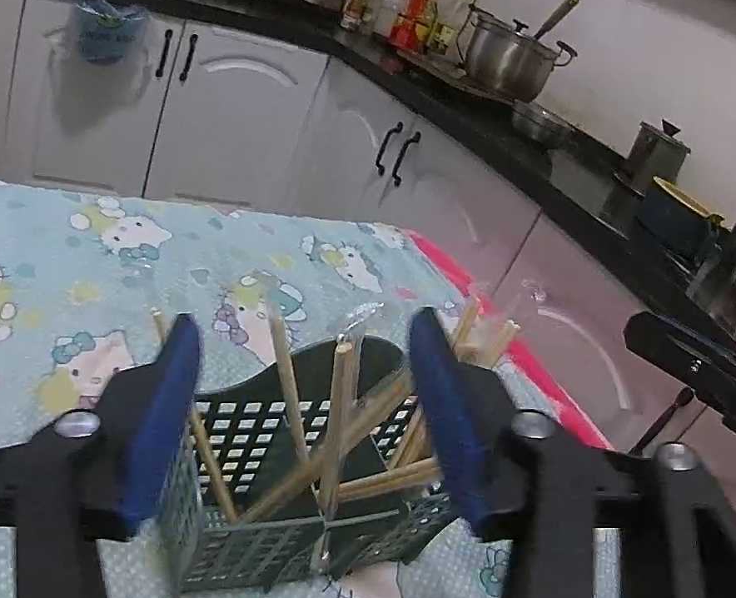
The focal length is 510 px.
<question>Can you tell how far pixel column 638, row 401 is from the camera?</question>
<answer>about 0.616 m</answer>
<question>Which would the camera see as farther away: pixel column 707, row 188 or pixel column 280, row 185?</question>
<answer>pixel column 280, row 185</answer>
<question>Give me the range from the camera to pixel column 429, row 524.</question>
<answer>about 0.309 m</answer>
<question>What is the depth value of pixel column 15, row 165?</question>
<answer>about 1.079 m</answer>
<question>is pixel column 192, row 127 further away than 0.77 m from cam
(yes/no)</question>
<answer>yes</answer>
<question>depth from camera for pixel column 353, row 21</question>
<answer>about 1.591 m</answer>
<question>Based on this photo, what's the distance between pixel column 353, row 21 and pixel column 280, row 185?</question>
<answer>about 0.666 m</answer>
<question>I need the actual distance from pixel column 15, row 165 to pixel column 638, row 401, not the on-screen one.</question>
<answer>about 1.442 m</answer>
